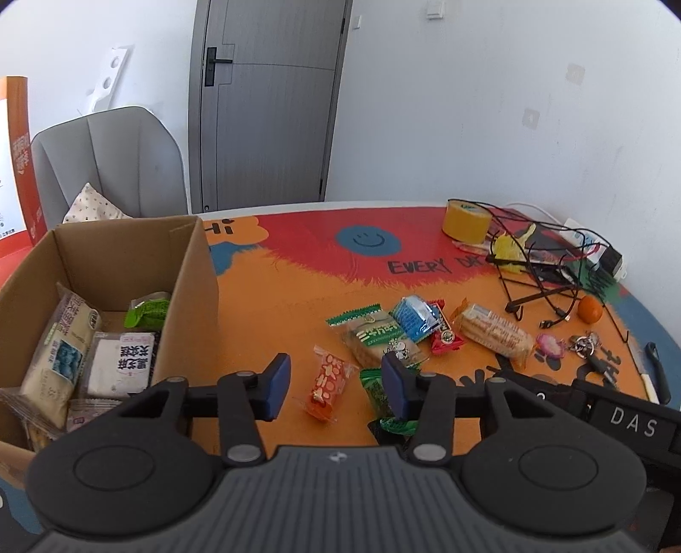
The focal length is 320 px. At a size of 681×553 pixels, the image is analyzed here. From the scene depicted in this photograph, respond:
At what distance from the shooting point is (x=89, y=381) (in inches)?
6.71

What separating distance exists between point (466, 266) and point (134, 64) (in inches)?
71.66

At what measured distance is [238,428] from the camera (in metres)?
0.069

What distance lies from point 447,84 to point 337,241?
0.899 metres

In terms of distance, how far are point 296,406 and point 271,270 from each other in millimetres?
181

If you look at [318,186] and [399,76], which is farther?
[318,186]

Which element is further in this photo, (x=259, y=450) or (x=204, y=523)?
(x=259, y=450)

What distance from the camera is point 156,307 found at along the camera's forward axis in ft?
0.756

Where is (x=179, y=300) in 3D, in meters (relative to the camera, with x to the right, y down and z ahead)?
(-0.085, 0.008, 0.157)

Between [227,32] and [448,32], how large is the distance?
1155 millimetres

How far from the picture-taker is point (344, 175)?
1771mm

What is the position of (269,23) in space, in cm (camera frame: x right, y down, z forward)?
(-36.7, -143.8, 126.4)

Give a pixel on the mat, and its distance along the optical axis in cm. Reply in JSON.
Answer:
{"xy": [298, 298], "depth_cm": 32.8}

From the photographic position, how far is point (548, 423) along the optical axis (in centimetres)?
6.1

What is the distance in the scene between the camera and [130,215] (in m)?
0.733

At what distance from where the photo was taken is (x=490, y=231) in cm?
55.1

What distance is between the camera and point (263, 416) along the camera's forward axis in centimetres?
9.7

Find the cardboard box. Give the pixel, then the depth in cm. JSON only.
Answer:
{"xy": [187, 272], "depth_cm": 17.8}
